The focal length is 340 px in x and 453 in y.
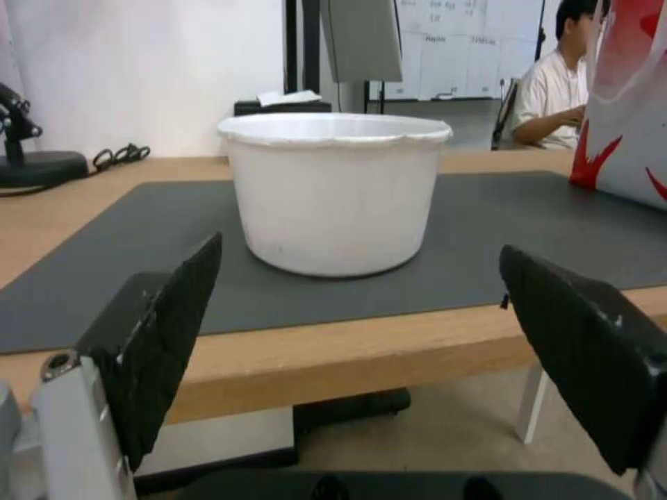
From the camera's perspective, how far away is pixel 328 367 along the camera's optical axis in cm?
23.0

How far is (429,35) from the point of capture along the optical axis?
113.93 inches

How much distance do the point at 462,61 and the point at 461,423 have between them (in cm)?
256.4

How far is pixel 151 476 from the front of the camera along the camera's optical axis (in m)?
1.034

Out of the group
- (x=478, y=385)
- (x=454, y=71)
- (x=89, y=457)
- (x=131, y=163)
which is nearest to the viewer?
(x=89, y=457)

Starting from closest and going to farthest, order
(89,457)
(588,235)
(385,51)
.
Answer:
(89,457) < (588,235) < (385,51)

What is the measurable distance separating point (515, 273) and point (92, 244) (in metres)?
0.415

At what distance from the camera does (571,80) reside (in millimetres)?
2031

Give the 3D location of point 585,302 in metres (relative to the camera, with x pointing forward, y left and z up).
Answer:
(0.083, -0.062, -0.009)

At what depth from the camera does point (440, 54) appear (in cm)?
295.2

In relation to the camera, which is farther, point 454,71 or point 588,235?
point 454,71

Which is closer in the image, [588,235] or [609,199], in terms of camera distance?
[588,235]

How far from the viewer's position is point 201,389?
0.214 metres

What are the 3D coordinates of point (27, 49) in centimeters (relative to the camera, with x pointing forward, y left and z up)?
(69.7, 64.7, 32.0)

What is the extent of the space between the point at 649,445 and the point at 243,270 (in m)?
0.295

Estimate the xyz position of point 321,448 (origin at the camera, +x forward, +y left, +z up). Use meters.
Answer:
(1.192, 0.049, -0.520)

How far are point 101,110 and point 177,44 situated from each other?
204 millimetres

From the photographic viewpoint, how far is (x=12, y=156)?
0.581m

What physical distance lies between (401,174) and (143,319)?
23.7cm

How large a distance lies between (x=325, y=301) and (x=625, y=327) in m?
0.220

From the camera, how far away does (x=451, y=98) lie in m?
3.067

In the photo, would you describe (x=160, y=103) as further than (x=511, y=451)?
No

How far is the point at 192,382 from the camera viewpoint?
0.212m
